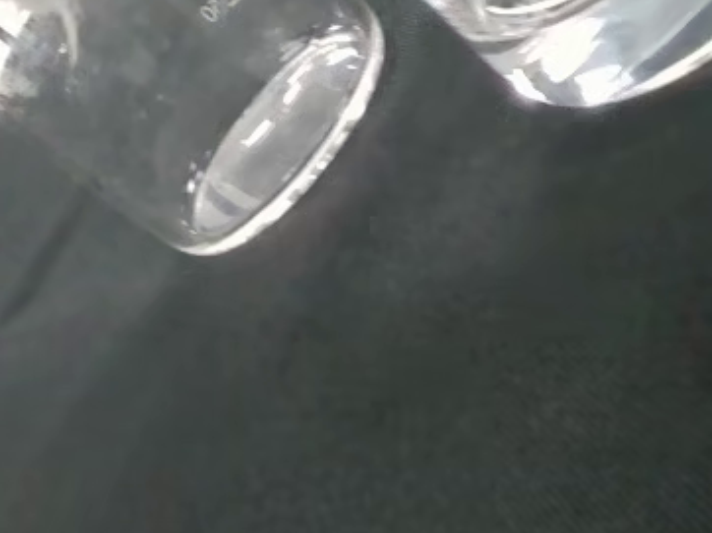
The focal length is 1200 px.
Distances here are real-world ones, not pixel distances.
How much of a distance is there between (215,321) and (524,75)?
79mm

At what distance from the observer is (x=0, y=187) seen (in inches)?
16.11

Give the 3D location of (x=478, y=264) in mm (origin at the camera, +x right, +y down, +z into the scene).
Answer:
(17, 0, 163)

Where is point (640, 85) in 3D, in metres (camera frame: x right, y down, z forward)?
(0.037, -0.023, 0.156)

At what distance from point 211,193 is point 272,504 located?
0.083m

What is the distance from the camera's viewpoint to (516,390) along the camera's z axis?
5.56 inches

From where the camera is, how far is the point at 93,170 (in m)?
0.229

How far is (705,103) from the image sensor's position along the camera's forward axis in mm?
148

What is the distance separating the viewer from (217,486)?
0.180 meters

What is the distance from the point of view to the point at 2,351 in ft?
0.979

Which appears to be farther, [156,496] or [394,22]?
[394,22]

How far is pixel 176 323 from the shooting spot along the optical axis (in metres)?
0.230

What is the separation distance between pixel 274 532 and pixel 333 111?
92 millimetres

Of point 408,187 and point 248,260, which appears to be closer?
point 408,187

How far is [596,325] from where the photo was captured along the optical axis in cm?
13.8

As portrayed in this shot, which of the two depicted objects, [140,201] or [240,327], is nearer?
[240,327]

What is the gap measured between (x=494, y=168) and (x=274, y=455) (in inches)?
2.08

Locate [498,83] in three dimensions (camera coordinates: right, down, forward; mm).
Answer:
(23, -29, 191)

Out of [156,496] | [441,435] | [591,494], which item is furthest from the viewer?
[156,496]

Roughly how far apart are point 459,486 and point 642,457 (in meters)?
0.026

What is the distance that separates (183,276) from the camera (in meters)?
0.241

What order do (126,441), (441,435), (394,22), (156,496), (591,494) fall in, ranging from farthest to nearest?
(394,22)
(126,441)
(156,496)
(441,435)
(591,494)
